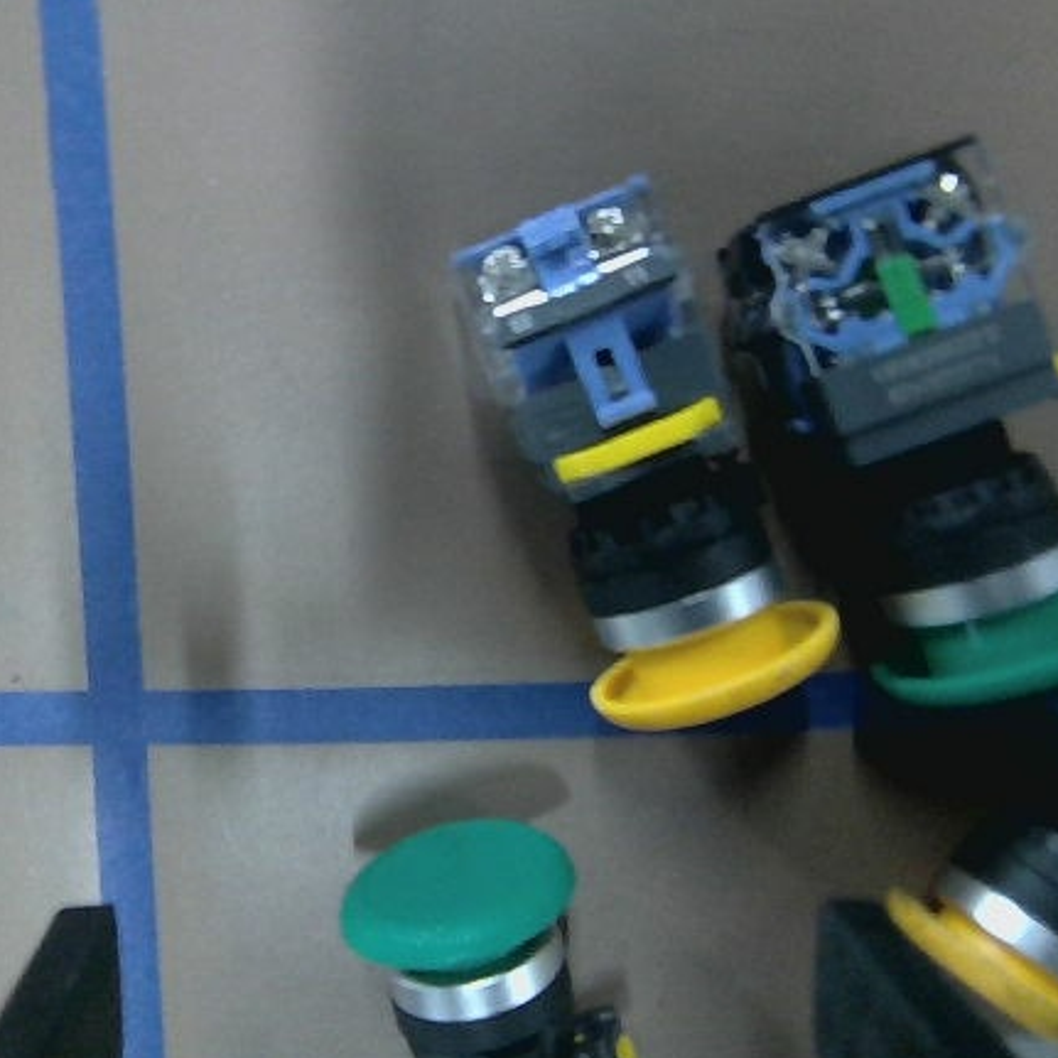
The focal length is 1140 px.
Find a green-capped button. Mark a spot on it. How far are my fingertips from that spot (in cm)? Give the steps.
Where the fingertips would meet: pixel (472, 915), depth ≈ 16.0 cm
Green-capped button: pixel (457, 894), depth ≈ 17.7 cm
Ahead = object depth - fingertip depth = 17.7 - 16.0 = 1.7 cm
Right of the fingertips ≈ -0.1 cm
Down from the fingertips ≈ 0.3 cm
Distance = √(ahead² + right² + down²) = √(1.7² + (-0.1)² + 0.3²) = 1.7 cm
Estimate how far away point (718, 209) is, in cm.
19.3
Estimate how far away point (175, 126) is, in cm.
19.6
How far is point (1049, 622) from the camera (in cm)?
16.5
